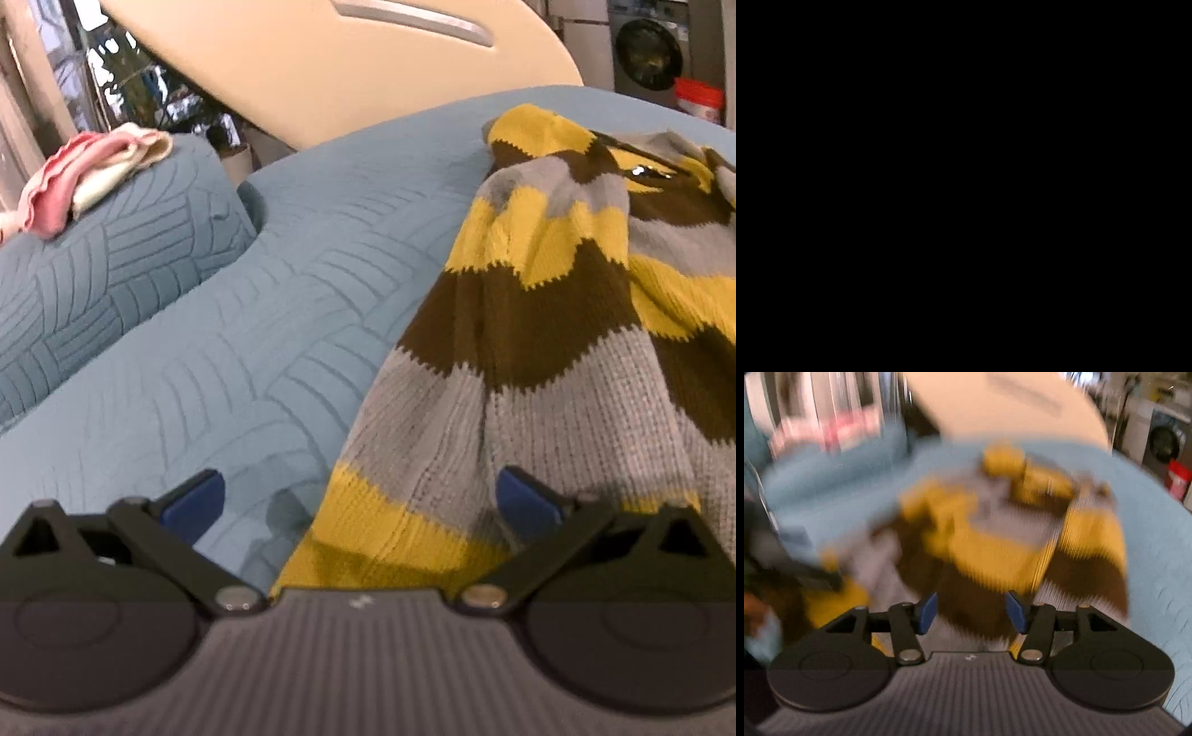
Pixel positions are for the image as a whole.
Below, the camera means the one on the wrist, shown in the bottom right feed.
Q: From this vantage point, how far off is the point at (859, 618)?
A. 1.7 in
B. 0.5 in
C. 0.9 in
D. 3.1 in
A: D
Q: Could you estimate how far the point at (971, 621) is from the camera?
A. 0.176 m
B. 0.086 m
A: A
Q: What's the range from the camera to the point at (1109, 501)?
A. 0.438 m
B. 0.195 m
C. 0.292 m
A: C
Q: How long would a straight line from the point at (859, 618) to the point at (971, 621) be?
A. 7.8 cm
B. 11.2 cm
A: B
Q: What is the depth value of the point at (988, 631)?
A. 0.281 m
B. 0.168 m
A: B
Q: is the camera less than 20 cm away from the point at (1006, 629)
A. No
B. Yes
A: B
